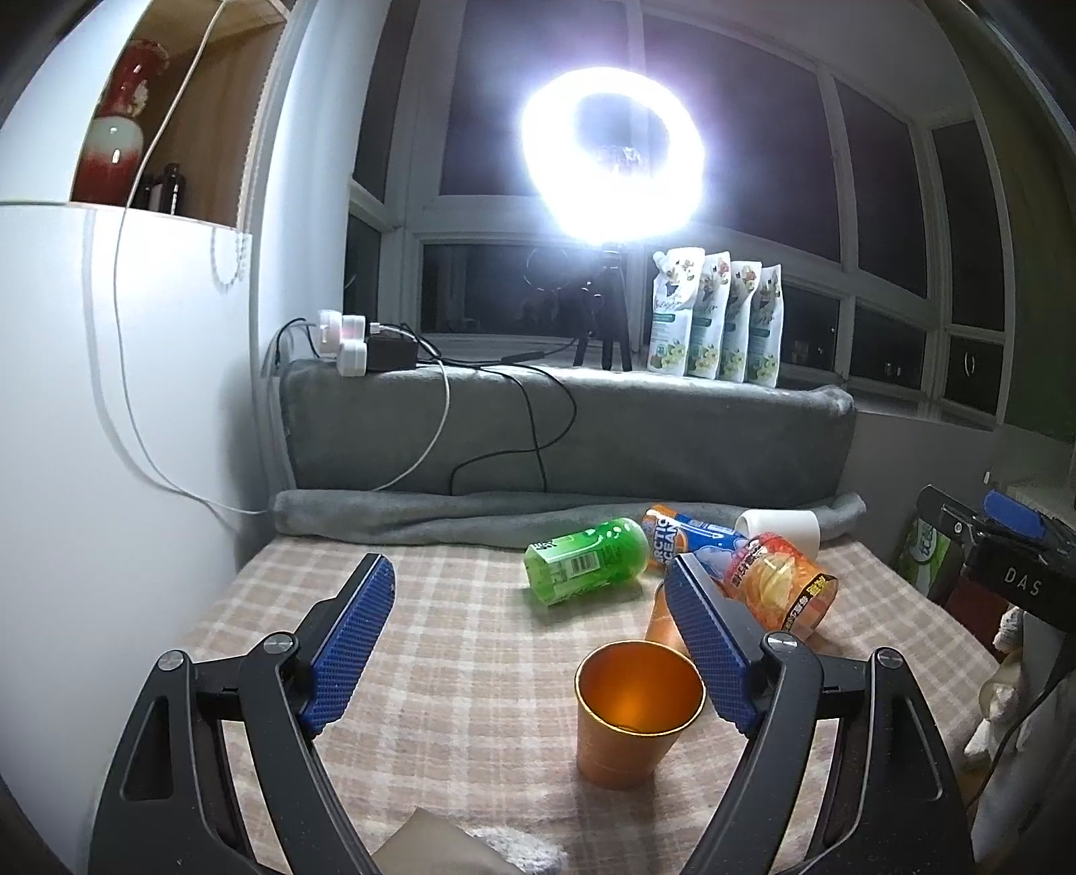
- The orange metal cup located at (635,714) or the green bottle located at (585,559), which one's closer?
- The orange metal cup
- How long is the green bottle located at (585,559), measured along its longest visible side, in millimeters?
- Approximately 126 mm
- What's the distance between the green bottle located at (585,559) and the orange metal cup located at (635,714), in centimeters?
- Approximately 16.7 cm
